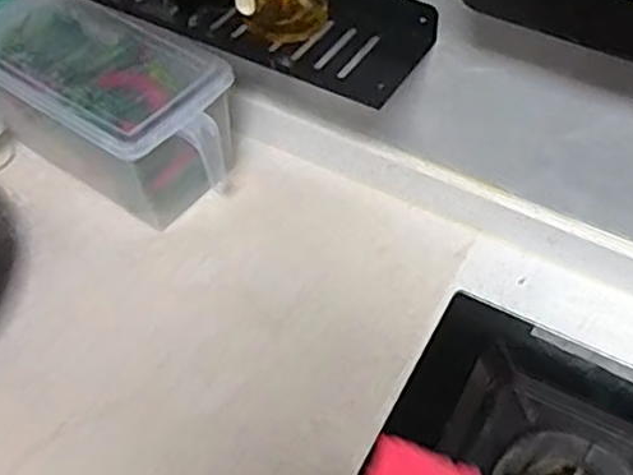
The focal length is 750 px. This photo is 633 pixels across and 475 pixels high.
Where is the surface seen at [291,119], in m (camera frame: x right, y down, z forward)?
(-0.028, -0.135, 0.848)

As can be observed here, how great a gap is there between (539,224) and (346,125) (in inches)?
9.00

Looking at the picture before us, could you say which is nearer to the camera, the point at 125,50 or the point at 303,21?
the point at 303,21

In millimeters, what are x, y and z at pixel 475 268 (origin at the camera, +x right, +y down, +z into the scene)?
(167, 32, 778)

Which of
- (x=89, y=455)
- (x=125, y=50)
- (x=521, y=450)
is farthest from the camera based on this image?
(x=125, y=50)

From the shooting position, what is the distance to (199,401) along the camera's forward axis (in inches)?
27.85

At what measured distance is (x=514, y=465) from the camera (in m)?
0.611

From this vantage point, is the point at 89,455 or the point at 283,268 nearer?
the point at 89,455

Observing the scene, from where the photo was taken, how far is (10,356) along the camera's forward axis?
0.738 meters

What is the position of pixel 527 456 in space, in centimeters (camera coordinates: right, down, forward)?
(17.3, 17.8, 61.4)

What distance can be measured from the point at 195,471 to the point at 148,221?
0.267 m

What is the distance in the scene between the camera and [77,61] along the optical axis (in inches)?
30.80

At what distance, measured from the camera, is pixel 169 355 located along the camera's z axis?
2.412 feet

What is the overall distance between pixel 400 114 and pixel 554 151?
0.161 meters

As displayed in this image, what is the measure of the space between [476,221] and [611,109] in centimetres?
20.3

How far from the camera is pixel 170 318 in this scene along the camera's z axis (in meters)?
0.756

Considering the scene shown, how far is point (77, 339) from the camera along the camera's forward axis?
29.32 inches

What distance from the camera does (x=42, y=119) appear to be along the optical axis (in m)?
0.866

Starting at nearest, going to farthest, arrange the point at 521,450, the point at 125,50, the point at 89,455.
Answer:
1. the point at 521,450
2. the point at 89,455
3. the point at 125,50

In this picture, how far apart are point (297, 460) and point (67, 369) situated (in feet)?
0.767

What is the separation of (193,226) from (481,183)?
12.25 inches

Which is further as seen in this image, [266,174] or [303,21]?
[266,174]

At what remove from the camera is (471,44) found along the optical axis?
25.11 inches
